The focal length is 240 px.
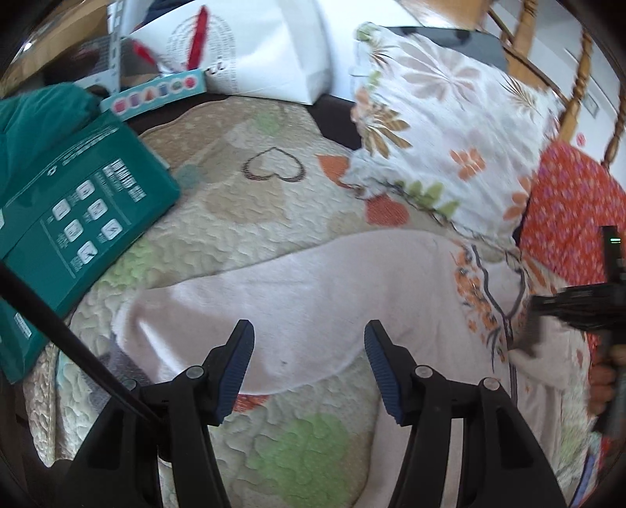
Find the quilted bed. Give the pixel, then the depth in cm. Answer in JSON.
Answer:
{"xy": [243, 219], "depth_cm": 27.8}

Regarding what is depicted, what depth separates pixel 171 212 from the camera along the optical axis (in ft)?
0.824

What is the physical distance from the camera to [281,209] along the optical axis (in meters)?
0.306

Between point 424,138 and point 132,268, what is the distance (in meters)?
0.407

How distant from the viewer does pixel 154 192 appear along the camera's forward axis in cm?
23.0

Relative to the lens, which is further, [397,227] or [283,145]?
[283,145]

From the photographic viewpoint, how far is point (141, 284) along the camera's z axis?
19.2 cm

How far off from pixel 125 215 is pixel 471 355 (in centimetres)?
44.0

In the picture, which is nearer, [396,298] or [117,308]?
[117,308]

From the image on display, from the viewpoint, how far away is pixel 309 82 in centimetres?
38.0

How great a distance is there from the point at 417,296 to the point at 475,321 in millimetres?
103

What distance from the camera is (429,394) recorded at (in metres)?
0.061

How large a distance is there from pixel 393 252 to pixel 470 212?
6.58 inches

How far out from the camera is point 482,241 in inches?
13.63

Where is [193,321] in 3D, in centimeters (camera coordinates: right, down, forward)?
(-10.3, 5.3, 19.2)

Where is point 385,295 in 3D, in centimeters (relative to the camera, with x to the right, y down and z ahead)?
(8.7, 3.8, 26.4)

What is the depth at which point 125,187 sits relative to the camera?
0.681 ft
